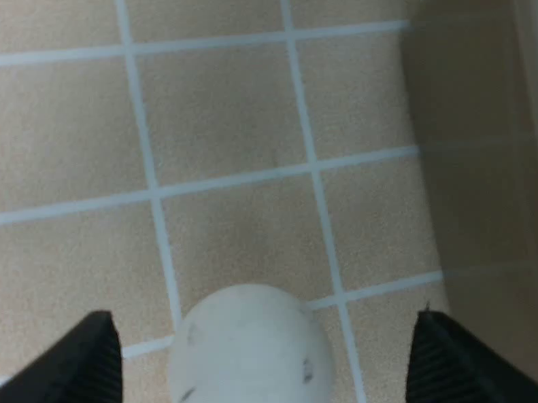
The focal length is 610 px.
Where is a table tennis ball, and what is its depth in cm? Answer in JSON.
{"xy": [249, 369], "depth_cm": 13.8}
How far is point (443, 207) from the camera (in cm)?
18.5
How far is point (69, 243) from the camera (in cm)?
16.1
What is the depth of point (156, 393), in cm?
16.3
